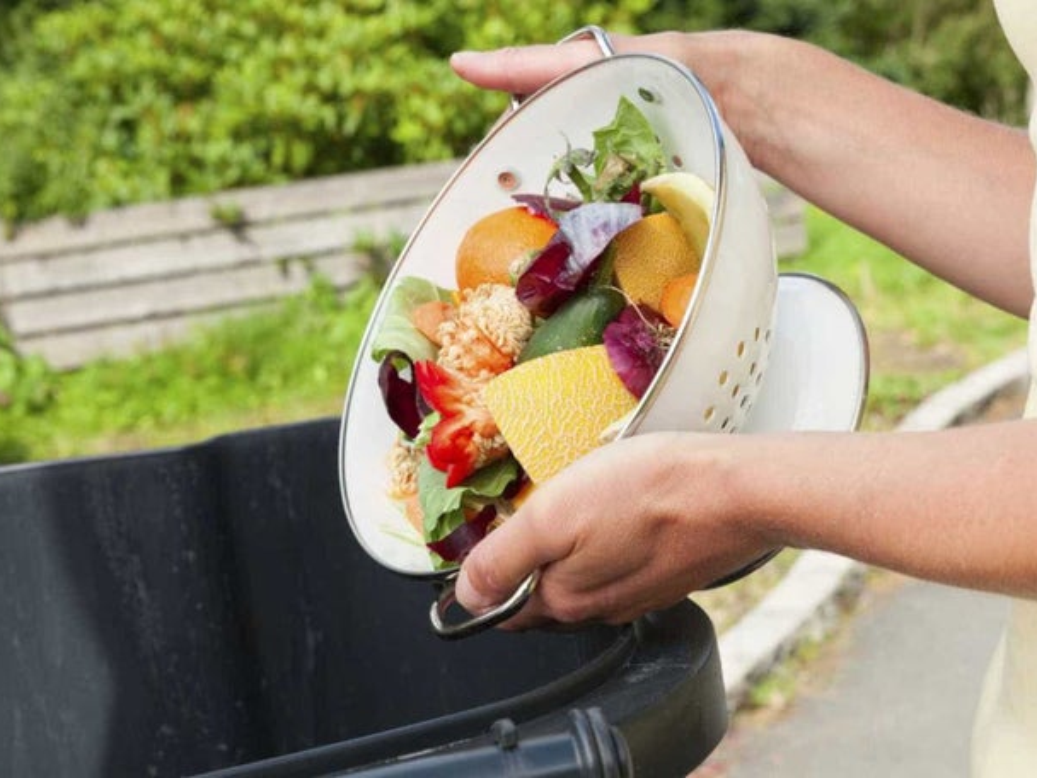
(1) i need the depth for the tomato piece @ x=454, y=422
[inches] No need to be exact. Answer in JSON.
Solution: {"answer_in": 45}
(2) Measure the tomato piece @ x=454, y=422 to the metal handle loop @ x=476, y=620, straight line. [inches] No need to be exact. Answer in JSON.
Solution: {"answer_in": 4}
